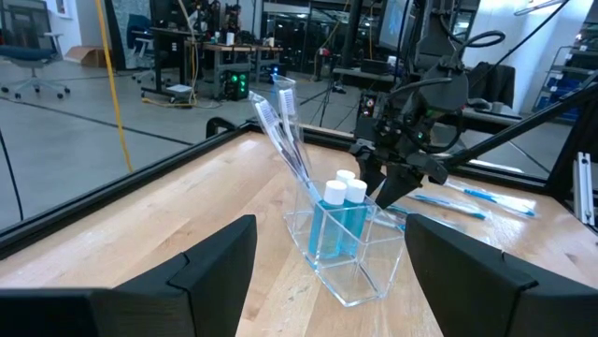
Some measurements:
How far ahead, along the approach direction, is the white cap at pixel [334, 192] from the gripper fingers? 21.2 centimetres
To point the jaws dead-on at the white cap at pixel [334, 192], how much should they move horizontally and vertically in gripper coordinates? 2.6 centimetres right; 8.1 centimetres down
